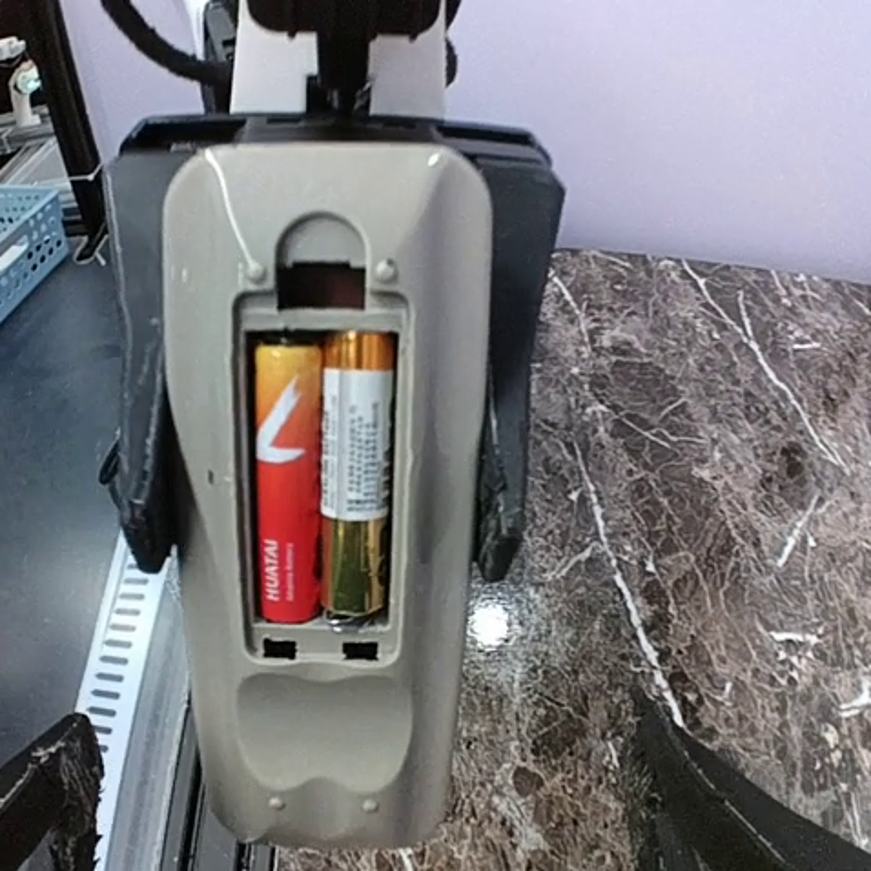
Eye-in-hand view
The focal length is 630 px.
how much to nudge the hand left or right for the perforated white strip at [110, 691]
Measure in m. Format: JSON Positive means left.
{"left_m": 0.145}
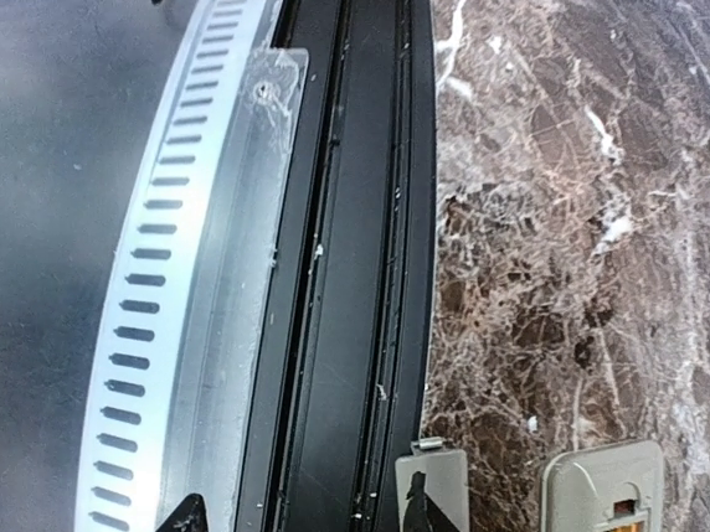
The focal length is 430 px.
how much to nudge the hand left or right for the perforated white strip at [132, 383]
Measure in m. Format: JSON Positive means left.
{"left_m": 0.066}
